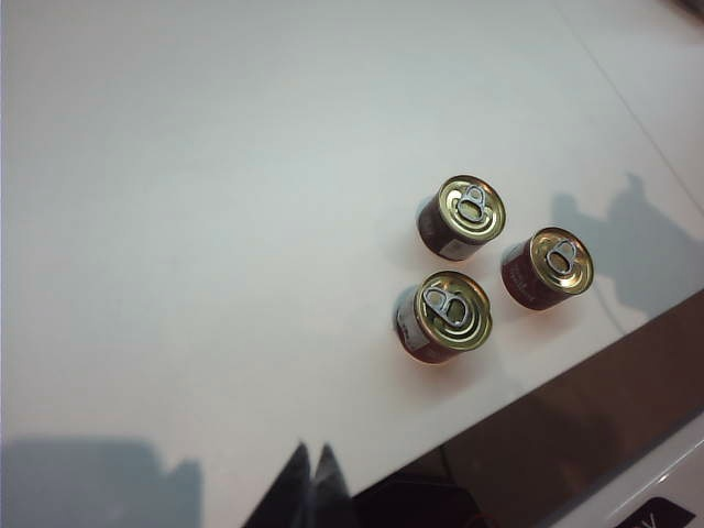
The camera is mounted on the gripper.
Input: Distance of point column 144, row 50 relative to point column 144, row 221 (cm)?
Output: 13.8
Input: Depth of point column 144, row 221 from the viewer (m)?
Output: 0.310
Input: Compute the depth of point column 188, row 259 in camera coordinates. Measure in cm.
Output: 30.9
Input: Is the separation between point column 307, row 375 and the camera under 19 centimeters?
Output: no
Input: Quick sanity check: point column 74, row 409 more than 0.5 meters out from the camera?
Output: no
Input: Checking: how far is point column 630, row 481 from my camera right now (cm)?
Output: 35.7
